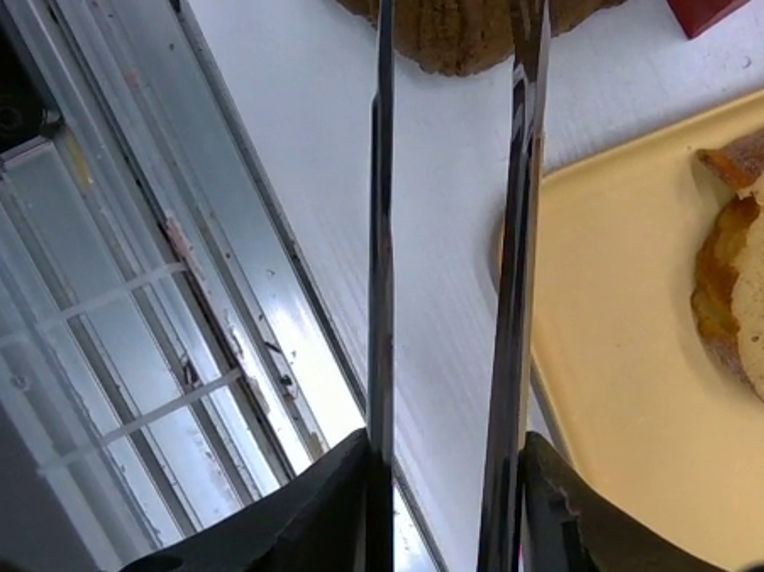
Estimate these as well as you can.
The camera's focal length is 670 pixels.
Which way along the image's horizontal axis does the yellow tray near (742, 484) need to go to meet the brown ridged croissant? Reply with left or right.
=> Left.
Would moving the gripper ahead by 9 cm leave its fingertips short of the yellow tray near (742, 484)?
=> Nope.
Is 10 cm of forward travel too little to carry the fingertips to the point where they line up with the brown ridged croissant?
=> Yep.
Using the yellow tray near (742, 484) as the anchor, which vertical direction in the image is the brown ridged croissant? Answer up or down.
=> Up.
